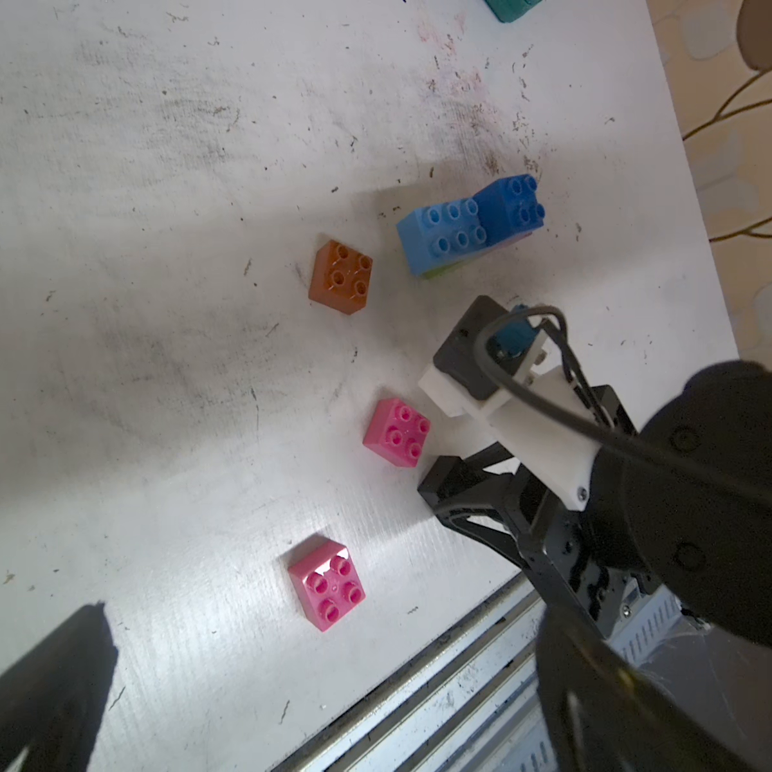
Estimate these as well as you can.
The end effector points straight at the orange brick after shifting 1.1cm right and 2.6cm up.
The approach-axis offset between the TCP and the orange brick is 19.7cm.
